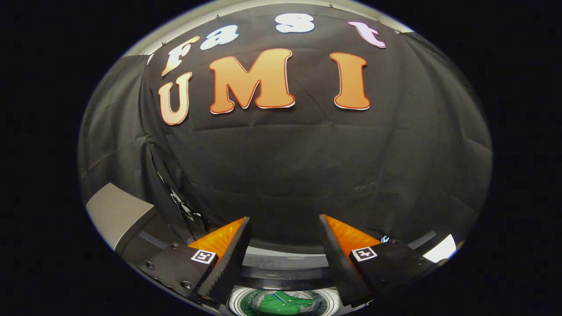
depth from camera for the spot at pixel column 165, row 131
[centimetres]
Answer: 66.3 centimetres
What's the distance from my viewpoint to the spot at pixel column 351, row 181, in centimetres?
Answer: 63.5 centimetres
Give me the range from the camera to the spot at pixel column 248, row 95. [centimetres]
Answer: 51.5 centimetres
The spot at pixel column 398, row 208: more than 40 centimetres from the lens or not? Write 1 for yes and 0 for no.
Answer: 1
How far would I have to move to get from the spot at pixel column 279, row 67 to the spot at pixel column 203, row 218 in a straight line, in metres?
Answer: 1.384 metres
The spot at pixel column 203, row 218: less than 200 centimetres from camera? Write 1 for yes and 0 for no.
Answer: 1
